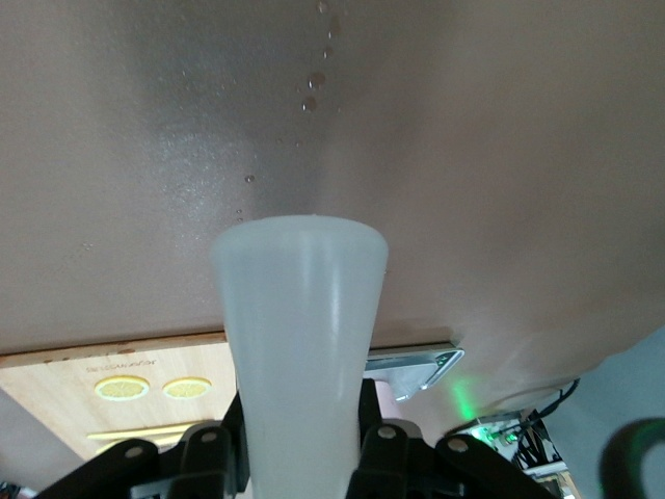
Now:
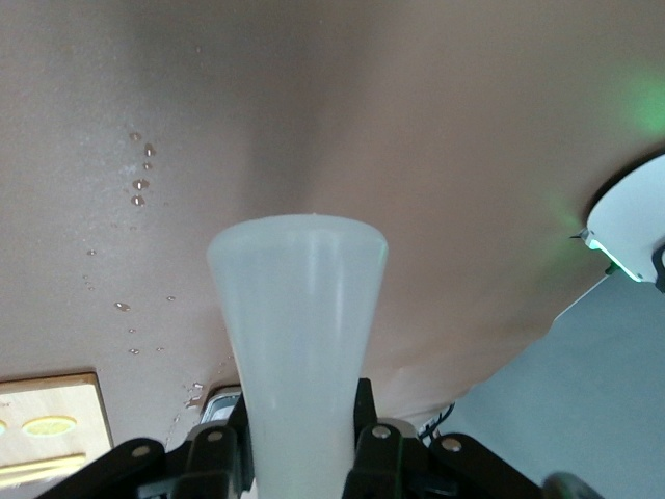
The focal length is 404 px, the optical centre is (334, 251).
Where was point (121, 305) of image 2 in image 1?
hidden
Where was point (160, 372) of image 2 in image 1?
hidden
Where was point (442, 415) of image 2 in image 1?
[563, 392]
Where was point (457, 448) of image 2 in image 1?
on the gripper
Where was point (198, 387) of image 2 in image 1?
hidden
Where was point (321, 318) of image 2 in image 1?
moved
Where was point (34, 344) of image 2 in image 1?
[180, 296]
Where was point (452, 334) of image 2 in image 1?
[605, 291]
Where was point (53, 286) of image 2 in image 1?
[206, 224]
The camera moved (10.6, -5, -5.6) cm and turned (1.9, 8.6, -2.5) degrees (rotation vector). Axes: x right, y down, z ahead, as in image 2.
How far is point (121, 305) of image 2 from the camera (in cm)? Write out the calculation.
Match in image 1: hidden, so can't triangulate
Depth ≈ 41.5 cm
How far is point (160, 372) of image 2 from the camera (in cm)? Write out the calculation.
Match in image 1: hidden, so can't triangulate
Depth ≈ 54.1 cm
